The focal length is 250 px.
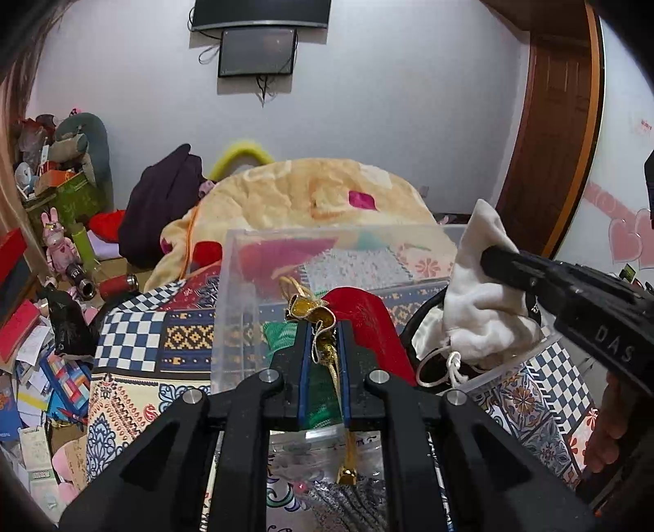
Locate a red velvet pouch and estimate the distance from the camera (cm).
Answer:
[370, 323], 13.3 cm

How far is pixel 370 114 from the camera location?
1.330 meters

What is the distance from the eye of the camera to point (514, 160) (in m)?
1.621

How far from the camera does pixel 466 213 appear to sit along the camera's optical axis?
2.033m

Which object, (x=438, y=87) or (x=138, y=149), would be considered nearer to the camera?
(x=138, y=149)

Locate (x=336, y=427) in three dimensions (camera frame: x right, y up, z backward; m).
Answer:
(0.004, -0.070, -0.092)

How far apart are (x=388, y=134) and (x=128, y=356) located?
167.5 centimetres

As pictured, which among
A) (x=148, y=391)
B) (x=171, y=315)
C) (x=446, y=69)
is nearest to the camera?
(x=148, y=391)

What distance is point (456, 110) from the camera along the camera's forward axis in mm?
1393

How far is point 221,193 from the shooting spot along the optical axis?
0.674m

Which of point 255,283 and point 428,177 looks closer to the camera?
point 255,283

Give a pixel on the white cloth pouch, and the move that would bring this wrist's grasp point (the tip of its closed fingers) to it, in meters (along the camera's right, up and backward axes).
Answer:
[478, 303], offset (0.091, 0.011, 0.001)

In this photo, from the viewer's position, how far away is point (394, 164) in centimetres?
158.3

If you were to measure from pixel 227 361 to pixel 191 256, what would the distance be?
467 mm

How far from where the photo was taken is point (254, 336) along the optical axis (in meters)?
0.202

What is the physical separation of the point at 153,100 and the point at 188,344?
150.9 centimetres

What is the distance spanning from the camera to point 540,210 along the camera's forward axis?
1431mm

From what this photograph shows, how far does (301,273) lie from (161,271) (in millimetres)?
382

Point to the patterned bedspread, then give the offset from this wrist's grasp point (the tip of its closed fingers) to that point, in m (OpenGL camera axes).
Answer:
(135, 340), offset (-0.185, -0.038, -0.051)

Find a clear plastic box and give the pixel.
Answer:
(233,287)

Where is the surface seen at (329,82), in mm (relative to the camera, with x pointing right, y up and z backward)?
(8, 1032, -1162)
